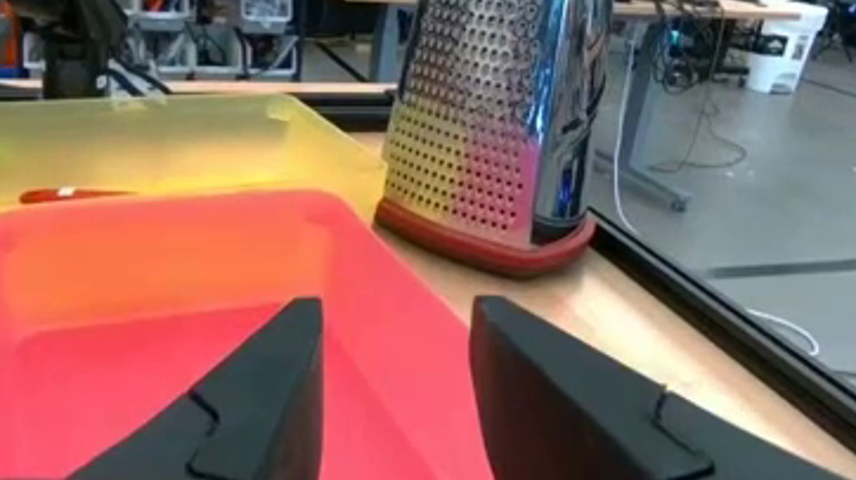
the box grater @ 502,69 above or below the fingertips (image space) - above
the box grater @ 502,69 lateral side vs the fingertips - right
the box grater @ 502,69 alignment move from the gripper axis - 102 mm to the right; 41 mm down
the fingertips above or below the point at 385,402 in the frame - above
